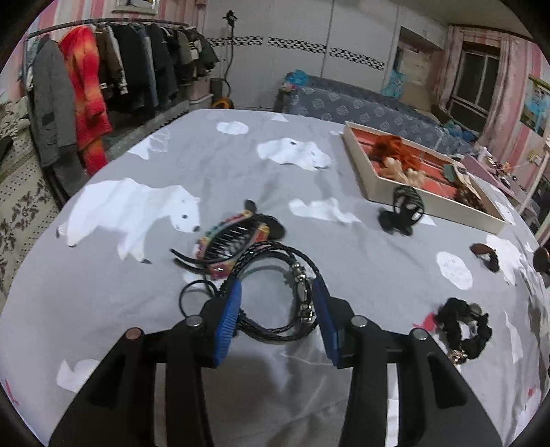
Q1. How far is pixel (377, 191) from where the picture was taken in feet?
A1. Roughly 0.8 ft.

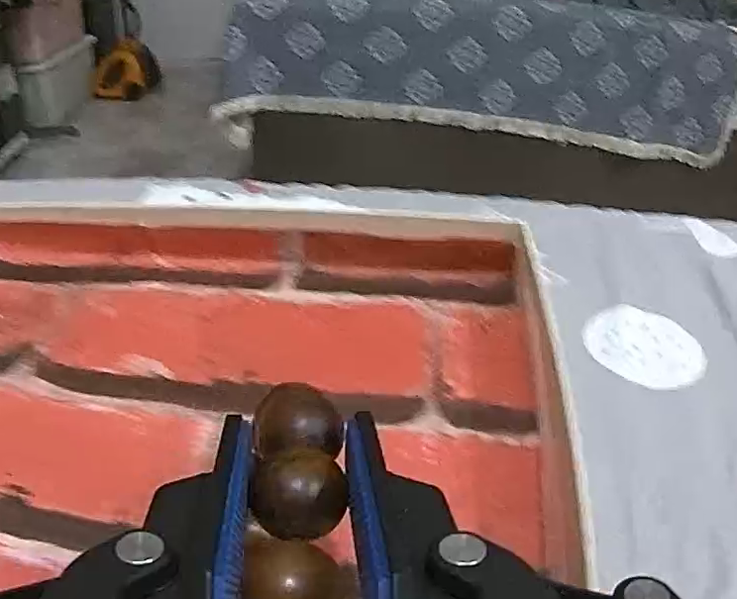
Q2. How far is pixel (570, 71) from where the picture was taken in feet?
A2. Roughly 4.2 ft.

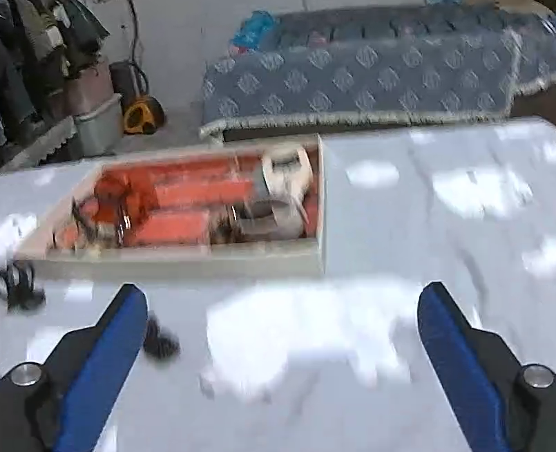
Q3. How far is pixel (126, 3) from where the picture was taken in feet?
A3. Roughly 10.4 ft.

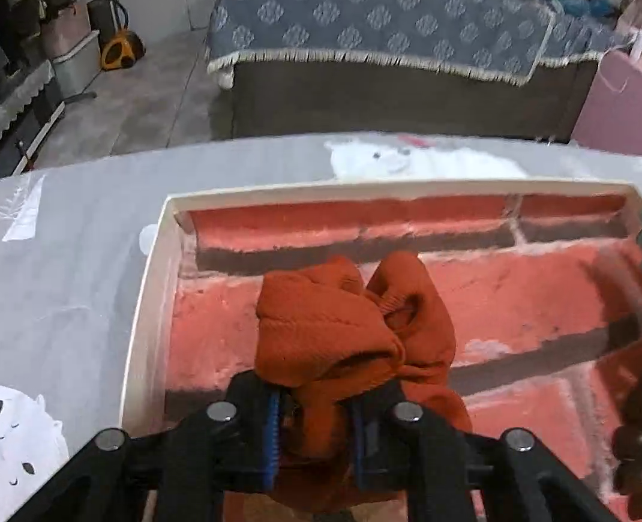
Q4. How far is pixel (117, 8) from where the picture was taken in feet?
A4. Roughly 6.6 ft.

